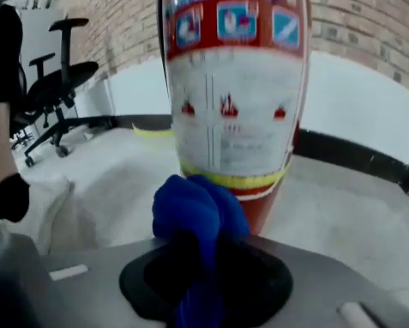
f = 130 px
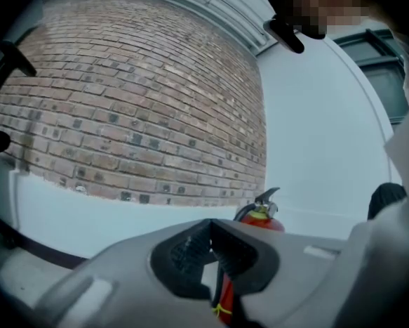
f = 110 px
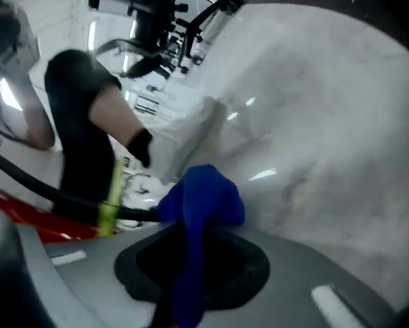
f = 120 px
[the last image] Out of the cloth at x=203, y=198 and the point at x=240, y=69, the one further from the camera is the point at x=240, y=69.
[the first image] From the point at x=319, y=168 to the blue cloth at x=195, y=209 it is 411 mm.
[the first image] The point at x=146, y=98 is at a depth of 560 mm.
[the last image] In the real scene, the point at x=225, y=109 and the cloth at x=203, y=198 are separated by 185 mm, point to point.
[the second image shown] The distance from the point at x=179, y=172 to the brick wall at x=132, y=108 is 359 mm.
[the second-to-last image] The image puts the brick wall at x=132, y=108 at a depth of 377 mm.
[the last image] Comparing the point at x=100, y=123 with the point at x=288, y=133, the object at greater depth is the point at x=100, y=123.
